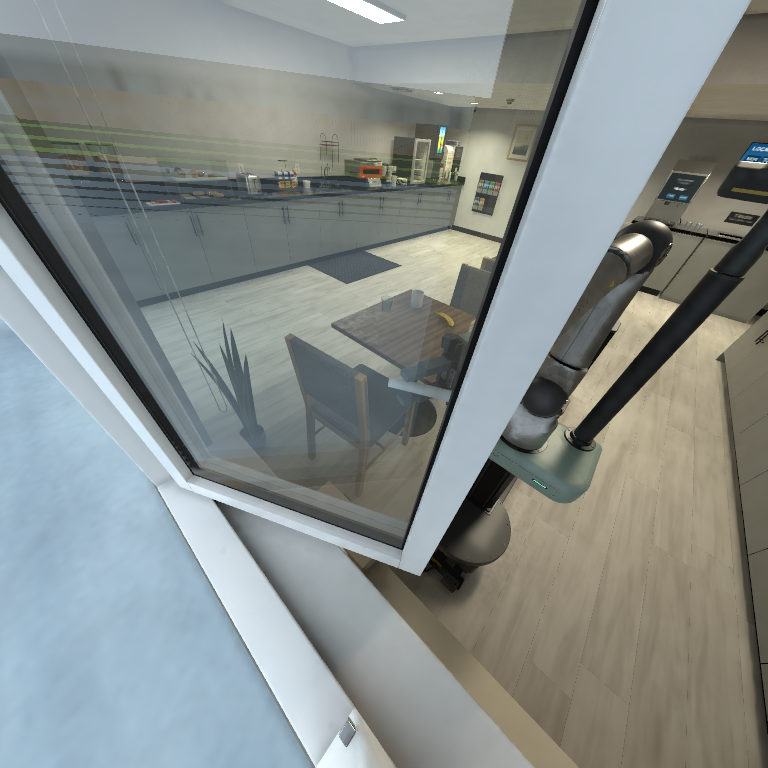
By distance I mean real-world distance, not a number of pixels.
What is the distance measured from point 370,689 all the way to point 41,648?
1.597 metres

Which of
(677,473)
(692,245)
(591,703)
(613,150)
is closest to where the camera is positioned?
(613,150)

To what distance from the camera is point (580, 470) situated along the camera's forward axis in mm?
803

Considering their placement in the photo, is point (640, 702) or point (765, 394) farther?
point (765, 394)

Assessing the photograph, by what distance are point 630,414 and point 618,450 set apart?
0.513 meters

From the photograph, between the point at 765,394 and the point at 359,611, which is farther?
the point at 765,394

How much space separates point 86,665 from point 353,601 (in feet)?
4.600

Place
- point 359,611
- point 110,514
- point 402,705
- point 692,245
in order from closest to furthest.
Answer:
point 402,705, point 359,611, point 110,514, point 692,245

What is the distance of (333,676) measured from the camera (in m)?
0.459

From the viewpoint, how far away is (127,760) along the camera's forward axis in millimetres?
956

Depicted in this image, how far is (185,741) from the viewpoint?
0.994 meters

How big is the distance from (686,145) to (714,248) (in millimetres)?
1522

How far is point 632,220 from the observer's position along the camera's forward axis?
460.2cm

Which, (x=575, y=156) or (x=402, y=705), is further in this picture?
(x=402, y=705)

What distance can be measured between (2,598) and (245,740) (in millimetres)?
1247

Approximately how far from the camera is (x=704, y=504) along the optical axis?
178.3 centimetres

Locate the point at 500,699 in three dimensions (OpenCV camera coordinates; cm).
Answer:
(30.7, 83.1, 74.1)

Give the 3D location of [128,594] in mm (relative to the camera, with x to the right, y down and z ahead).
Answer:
(-1162, 957, 1279)

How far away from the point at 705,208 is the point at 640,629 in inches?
226.53

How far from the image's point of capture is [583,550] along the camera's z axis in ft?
4.985

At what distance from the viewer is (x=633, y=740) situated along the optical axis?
103.8cm

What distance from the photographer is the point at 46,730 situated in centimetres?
98.8

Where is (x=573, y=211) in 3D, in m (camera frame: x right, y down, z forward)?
(0.099, -0.090, 0.147)
